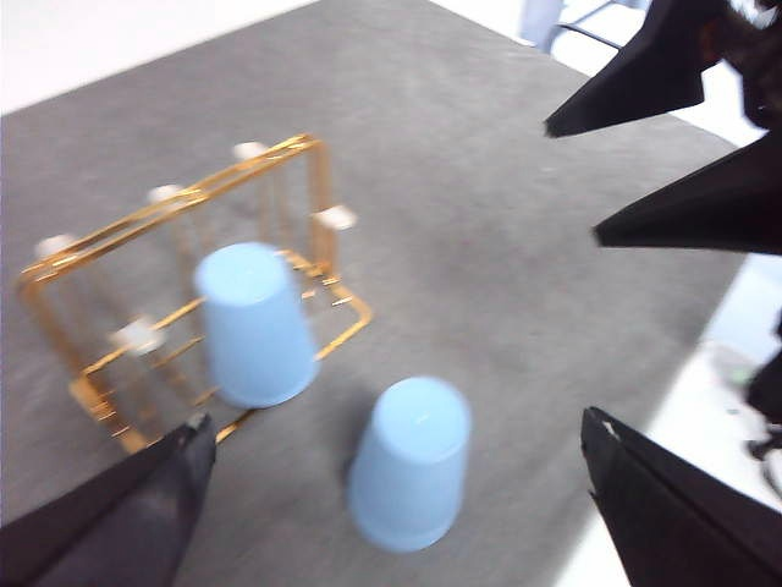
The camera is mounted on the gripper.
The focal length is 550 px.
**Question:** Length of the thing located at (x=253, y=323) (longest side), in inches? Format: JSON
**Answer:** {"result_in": 5.0}

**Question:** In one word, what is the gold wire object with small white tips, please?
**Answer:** Rack

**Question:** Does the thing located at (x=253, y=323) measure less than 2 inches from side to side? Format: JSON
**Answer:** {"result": false}

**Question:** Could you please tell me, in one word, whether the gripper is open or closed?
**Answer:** Open

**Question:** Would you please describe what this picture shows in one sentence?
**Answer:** Two upside-down light blue cups are on a grey surface, one of them resting on a gold wire rack, with dark gripper fingers visible at the edges.

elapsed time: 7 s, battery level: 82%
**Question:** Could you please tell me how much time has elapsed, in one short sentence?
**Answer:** The elapsed time is 7 s.

